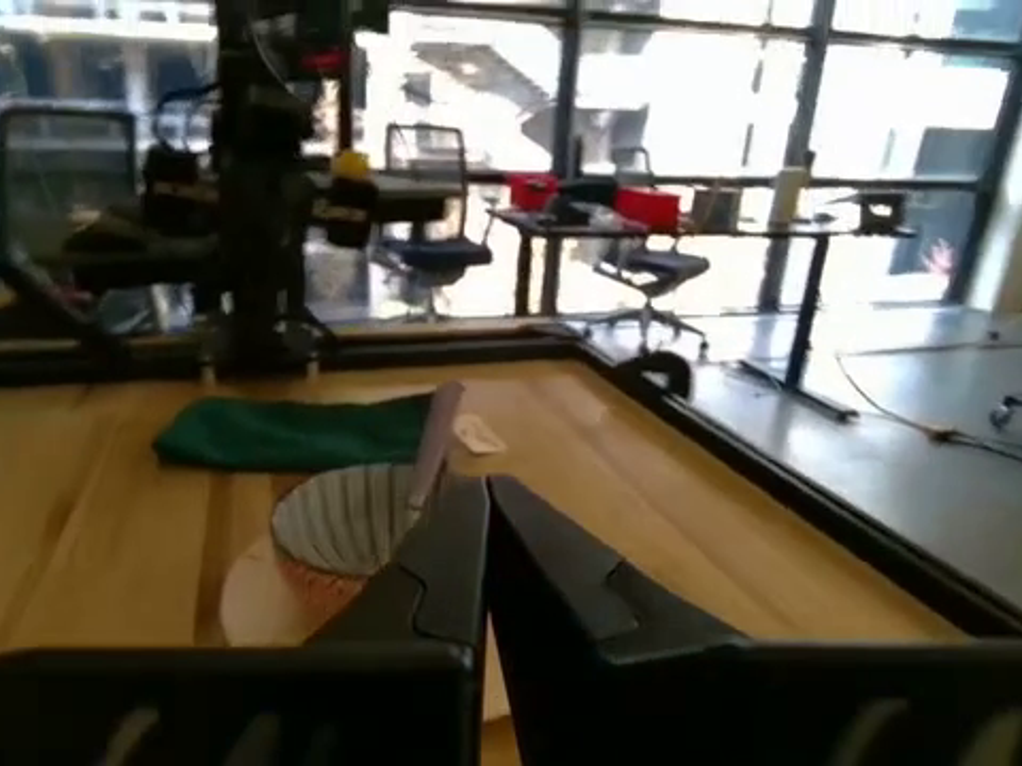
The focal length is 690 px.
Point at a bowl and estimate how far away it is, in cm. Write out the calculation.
Pixel: (343, 518)
Endpoints: (281, 572), (408, 490)
Span in pixels = √((408 − 281)² + (572 − 490)²) = 151 px
Actual span ≈ 8.9 cm
Depth = focal length × actual span / span in pixels = 690 × 8.9 / 151 = 40.7 cm
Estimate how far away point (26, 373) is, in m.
0.69
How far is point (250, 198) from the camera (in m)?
0.56
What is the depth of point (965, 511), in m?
2.31
